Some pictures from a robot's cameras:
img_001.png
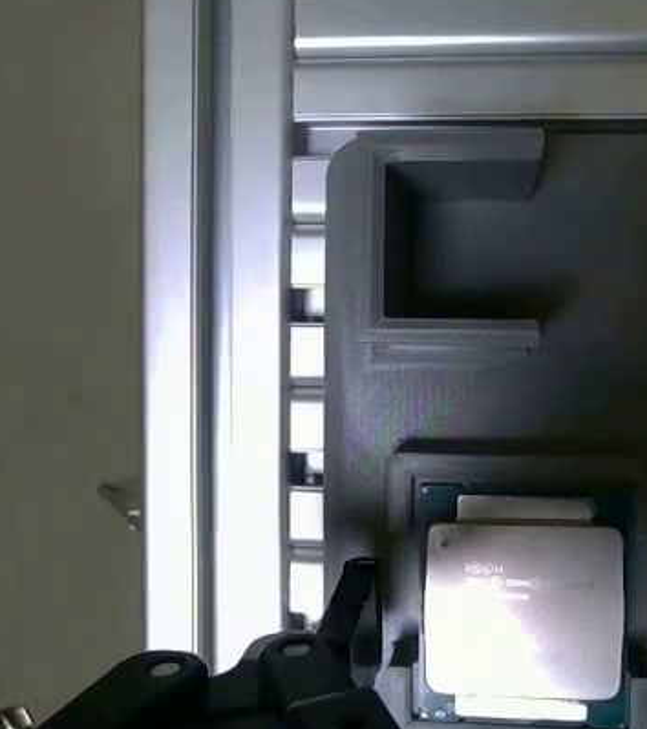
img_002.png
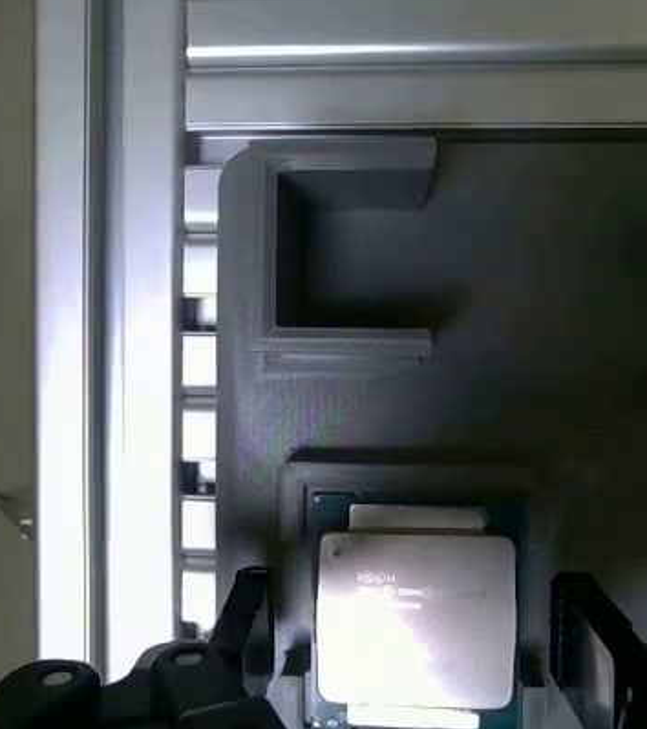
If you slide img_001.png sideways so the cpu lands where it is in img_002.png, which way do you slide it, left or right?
left
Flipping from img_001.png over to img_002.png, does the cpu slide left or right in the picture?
left
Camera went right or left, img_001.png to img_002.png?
right
